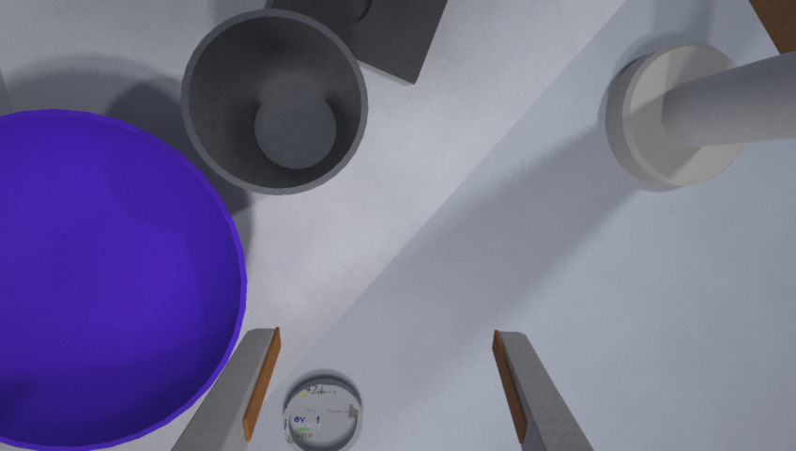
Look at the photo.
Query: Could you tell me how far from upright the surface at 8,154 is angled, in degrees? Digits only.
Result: 34
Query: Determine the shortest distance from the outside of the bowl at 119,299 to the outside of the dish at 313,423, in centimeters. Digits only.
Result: 5.8
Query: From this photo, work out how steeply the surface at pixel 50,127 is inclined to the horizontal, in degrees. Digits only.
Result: 67
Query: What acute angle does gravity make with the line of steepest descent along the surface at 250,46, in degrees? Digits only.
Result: 8
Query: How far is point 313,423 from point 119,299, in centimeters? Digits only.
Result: 14.1
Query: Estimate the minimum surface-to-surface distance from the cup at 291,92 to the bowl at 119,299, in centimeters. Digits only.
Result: 1.6
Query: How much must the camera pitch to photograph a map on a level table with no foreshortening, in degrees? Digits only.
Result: 9
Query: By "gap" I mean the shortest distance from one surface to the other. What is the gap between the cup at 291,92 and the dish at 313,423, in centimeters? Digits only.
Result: 12.9
